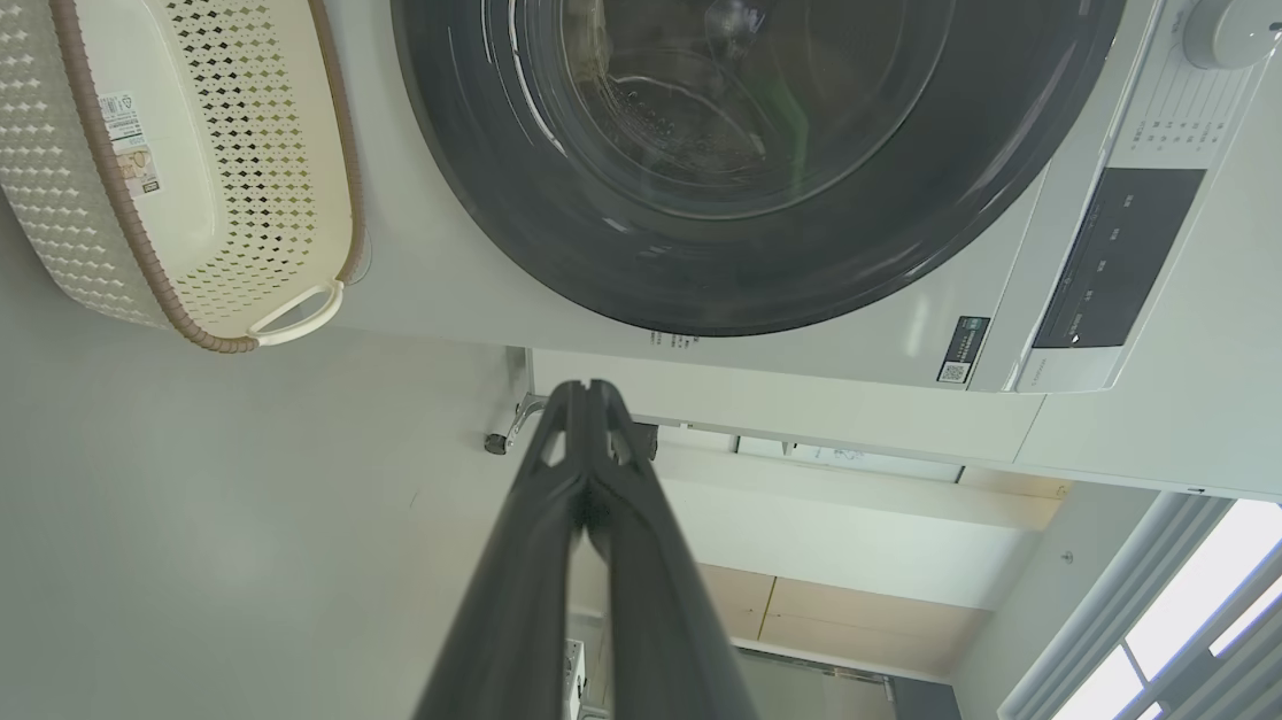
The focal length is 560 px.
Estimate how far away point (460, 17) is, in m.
0.411
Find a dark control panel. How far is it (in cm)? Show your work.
Pixel: (1117, 257)
Endpoints: (1082, 347), (1155, 168)
Size in pixels = √((1155 − 1082)² + (347 − 168)²) = 193 px
Physical size ≈ 14.5 cm
Depth = focal length × physical size ÷ size in pixels = 560 × 14.5 ÷ 193 = 42.1 cm
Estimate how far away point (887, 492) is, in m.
3.972
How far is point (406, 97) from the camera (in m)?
0.479
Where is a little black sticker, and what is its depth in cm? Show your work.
Pixel: (962, 349)
Endpoints: (951, 382), (976, 317)
Size in pixels = √((976 − 951)² + (382 − 317)²) = 70 px
Physical size ≈ 6.1 cm
Depth = focal length × physical size ÷ size in pixels = 560 × 6.1 ÷ 70 = 48.8 cm
